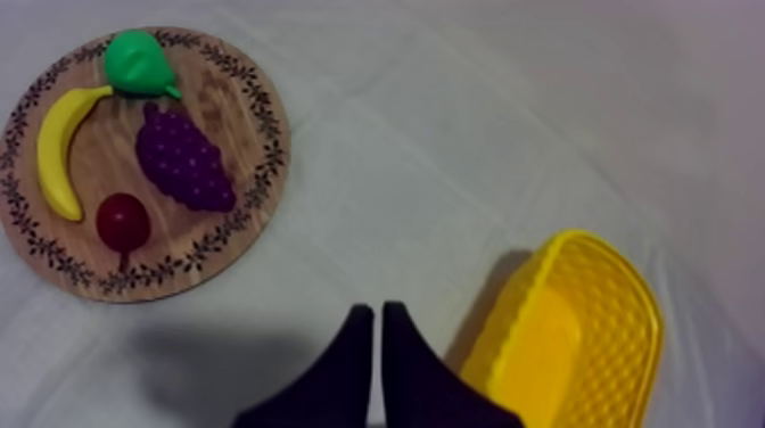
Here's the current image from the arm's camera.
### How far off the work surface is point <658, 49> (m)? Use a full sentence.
Relative to the work surface, the height of point <658, 49> is 0.18 m.

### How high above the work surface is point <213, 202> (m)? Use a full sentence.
Point <213, 202> is 0.03 m above the work surface.

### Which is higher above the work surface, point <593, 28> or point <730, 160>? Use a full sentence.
Of point <593, 28> and point <730, 160>, point <730, 160> is higher.

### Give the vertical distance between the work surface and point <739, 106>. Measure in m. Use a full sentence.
Point <739, 106> is 0.22 m above the work surface.

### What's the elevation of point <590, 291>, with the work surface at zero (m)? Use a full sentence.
Measured up from the work surface, point <590, 291> is at 0.04 m.

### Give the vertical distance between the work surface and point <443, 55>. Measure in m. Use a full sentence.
Point <443, 55> is 0.00 m above the work surface.

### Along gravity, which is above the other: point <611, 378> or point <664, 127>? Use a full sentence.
Of point <611, 378> and point <664, 127>, point <664, 127> is higher.

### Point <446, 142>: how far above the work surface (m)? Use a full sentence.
Point <446, 142> is 0.00 m above the work surface.

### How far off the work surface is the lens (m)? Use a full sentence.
The camera is 0.37 m above the work surface.

